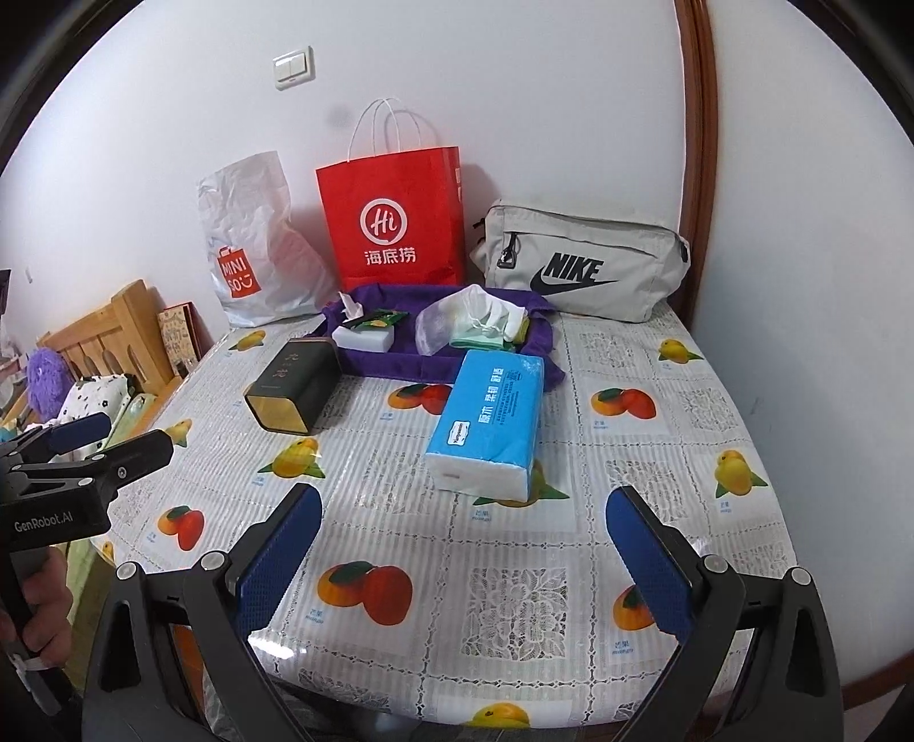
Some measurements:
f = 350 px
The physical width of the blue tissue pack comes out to 0.089 metres.
